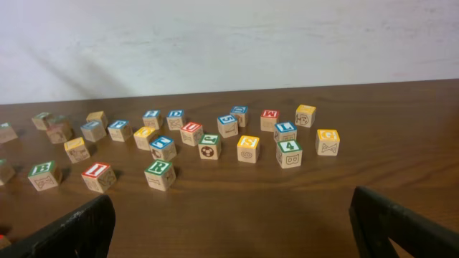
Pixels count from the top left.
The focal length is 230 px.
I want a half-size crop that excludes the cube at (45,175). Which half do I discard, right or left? Left.
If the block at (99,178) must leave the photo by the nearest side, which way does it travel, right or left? Left.
